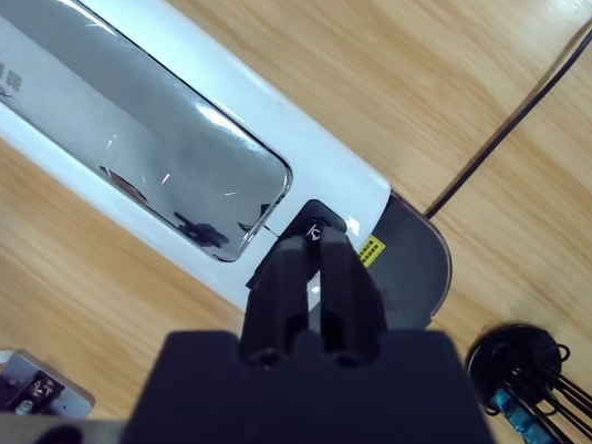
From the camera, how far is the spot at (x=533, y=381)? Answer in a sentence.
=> It's 13.5 inches away.
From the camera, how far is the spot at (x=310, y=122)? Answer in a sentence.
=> It's 6.1 inches away.
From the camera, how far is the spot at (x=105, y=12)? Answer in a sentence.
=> It's 5.3 inches away.
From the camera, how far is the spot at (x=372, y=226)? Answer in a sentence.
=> It's 5.6 inches away.
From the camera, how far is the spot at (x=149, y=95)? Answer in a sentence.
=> It's 5.3 inches away.
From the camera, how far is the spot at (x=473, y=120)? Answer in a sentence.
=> It's 13.4 inches away.
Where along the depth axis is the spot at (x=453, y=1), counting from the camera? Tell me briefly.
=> Depth: 13.1 inches.
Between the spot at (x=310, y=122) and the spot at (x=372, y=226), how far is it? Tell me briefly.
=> Looks like 2.2 inches.
